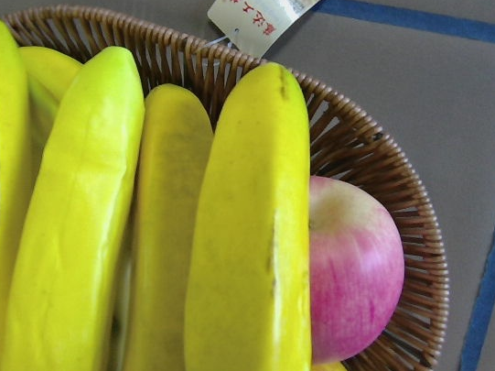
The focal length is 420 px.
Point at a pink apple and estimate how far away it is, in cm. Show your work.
Location: (357, 263)
Edge pixels: (356, 187), (358, 352)
Size in pixels = √((358 - 356)² + (352 - 187)²) = 165 px
True size ≈ 6.9 cm
Depth = focal length · true size / size in pixels = 420 · 6.9 / 165 = 17.6 cm
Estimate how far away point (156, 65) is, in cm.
22.9
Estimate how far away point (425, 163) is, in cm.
23.7
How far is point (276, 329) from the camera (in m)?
0.128
